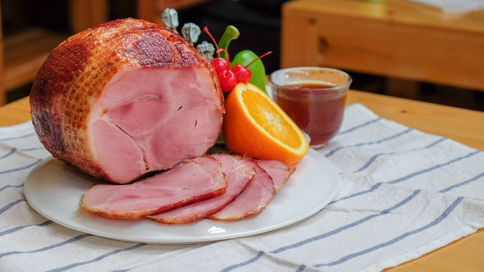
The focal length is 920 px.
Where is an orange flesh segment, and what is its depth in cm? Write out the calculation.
Location: (270, 118)
Endpoints: (243, 91), (299, 147)
Apparent size = sqrt((299 - 243)^2 + (147 - 91)^2) = 79 px
Actual size: about 6.8 cm
Distance = focal length * actual size / apparent size = 920 * 6.8 / 79 = 79.2 cm
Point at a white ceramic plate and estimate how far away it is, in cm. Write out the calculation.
Location: (282, 211)
Endpoints: (32, 205), (335, 194)
Apparent size = sqrt((335 - 32)^2 + (205 - 194)^2) = 303 px
Actual size: about 23.3 cm
Distance = focal length * actual size / apparent size = 920 * 23.3 / 303 = 70.7 cm
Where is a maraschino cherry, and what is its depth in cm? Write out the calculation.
Location: (226, 70)
Endpoints: (203, 27), (245, 82)
Apparent size = sqrt((245 - 203)^2 + (82 - 27)^2) = 69 px
Actual size: about 5.9 cm
Distance = focal length * actual size / apparent size = 920 * 5.9 / 69 = 78.7 cm
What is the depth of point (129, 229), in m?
0.672
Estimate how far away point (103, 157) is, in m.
0.718
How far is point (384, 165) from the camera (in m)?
0.817
